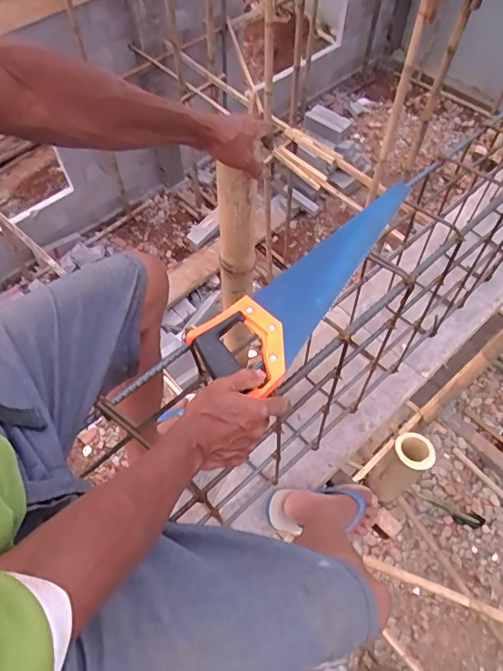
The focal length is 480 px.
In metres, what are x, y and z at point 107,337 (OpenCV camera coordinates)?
(-0.183, 0.004, 0.625)

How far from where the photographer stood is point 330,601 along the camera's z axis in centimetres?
48.2

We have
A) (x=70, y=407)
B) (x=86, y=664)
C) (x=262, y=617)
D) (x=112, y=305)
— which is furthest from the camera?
(x=112, y=305)

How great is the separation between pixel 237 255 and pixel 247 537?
0.487 meters

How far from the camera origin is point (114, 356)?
63.2 cm

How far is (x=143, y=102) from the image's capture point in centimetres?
50.4

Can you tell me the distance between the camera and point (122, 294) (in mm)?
655

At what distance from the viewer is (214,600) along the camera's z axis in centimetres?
43.5

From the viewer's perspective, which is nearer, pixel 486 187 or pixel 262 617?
pixel 262 617

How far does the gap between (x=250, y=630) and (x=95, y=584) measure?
0.673ft

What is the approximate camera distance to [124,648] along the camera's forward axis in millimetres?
389

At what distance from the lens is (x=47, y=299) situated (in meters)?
0.594

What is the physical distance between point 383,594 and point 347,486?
0.530 metres

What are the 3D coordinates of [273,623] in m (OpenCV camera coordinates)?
(0.021, 0.274, 0.452)

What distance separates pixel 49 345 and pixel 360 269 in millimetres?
580

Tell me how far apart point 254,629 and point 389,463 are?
20.88 inches

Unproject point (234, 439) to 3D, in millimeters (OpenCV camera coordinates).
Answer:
(-17, 112, 516)

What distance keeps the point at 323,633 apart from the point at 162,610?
0.544 feet

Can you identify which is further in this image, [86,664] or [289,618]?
[289,618]

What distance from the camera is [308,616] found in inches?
18.42

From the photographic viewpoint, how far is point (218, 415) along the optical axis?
20.05 inches

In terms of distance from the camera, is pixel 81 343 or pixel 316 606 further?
pixel 81 343

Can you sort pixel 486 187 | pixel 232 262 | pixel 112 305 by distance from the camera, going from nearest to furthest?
pixel 112 305 → pixel 232 262 → pixel 486 187
